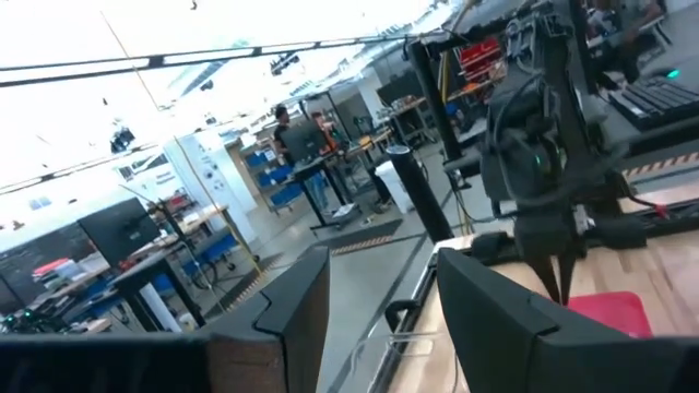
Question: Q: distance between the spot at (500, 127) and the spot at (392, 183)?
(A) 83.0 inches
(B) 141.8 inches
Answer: B

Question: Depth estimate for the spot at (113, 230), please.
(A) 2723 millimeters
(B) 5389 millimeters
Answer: A

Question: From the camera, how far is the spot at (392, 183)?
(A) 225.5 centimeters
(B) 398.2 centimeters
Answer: B

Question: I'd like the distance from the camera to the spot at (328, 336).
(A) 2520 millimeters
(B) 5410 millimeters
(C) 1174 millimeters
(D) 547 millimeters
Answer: A

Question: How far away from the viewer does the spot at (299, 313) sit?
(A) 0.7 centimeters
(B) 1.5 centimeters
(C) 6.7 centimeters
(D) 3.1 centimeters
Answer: C

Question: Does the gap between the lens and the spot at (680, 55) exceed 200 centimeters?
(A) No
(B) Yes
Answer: B

